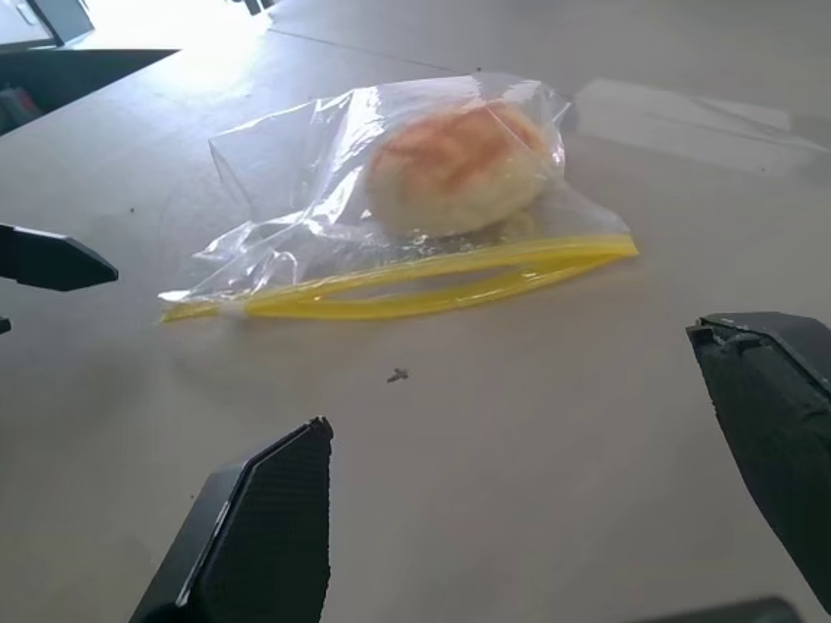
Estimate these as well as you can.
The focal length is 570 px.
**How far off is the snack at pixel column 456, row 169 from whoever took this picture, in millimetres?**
Roughly 254 mm

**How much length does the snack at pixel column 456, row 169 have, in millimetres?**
Roughly 85 mm

